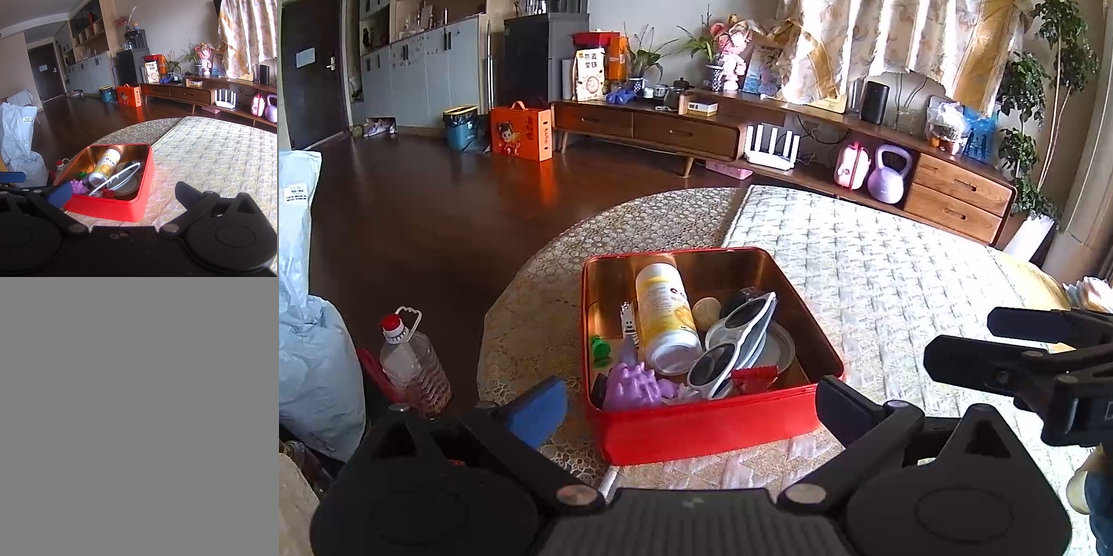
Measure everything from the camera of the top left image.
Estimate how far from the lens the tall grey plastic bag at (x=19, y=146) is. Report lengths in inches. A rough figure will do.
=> That's 29 in.
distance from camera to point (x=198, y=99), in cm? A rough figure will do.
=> The camera is 176 cm from point (x=198, y=99).
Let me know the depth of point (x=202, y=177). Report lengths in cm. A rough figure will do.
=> Point (x=202, y=177) sits about 35 cm away.
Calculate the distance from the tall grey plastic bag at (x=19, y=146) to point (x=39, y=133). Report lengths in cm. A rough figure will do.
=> Approximately 175 cm.
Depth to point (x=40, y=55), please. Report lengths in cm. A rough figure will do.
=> Point (x=40, y=55) sits about 403 cm away.
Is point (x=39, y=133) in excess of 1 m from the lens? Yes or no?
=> Yes.
